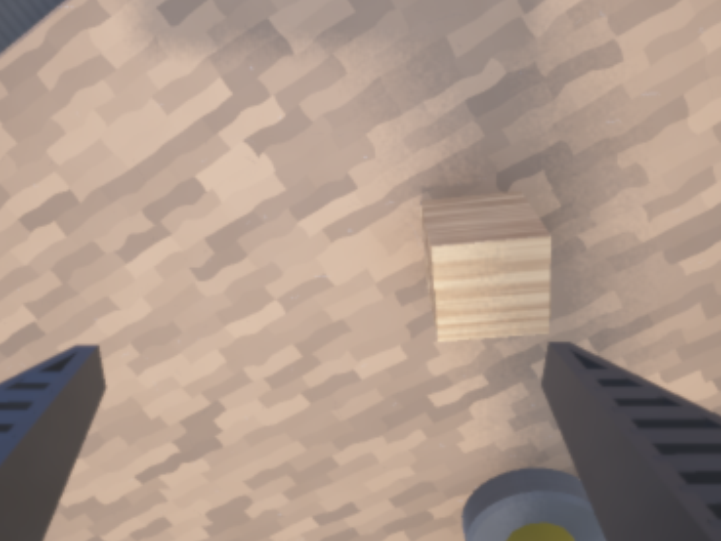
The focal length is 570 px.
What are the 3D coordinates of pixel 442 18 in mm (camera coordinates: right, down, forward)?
(37, -113, 244)

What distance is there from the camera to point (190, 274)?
1.026 feet

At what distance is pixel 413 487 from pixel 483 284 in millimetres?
193

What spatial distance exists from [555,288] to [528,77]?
0.12m

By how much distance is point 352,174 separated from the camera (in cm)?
28.3

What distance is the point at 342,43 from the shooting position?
0.819 feet

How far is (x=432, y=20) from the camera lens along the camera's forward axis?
0.24 metres

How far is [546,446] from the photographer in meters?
0.37

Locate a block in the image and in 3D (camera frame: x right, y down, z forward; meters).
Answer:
[487, 266], at (0.054, -0.003, 0.252)

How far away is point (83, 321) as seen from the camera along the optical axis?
329mm

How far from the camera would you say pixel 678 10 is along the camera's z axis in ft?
0.80

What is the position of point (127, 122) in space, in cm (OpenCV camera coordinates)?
(-11.6, -7.4, 26.8)

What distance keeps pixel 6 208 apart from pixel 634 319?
346 millimetres

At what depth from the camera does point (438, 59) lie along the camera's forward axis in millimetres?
254
